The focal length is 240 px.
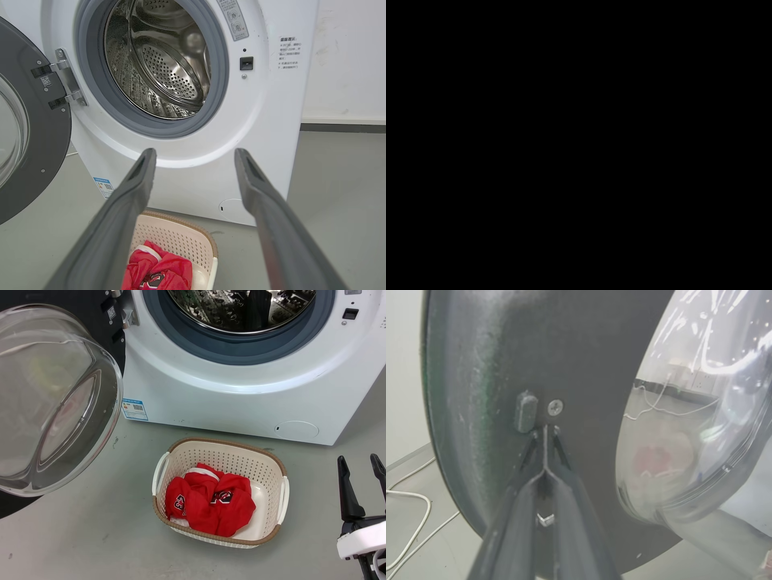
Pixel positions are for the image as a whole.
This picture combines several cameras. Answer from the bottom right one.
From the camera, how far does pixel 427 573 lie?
0.608 metres

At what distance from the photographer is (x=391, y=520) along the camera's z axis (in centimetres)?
75.8

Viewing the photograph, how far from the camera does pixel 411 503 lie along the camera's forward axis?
810mm

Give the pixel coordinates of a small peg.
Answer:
[525,411]

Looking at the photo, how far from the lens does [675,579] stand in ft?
1.886

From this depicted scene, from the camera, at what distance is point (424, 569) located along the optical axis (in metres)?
0.616

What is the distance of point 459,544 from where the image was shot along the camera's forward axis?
681 mm
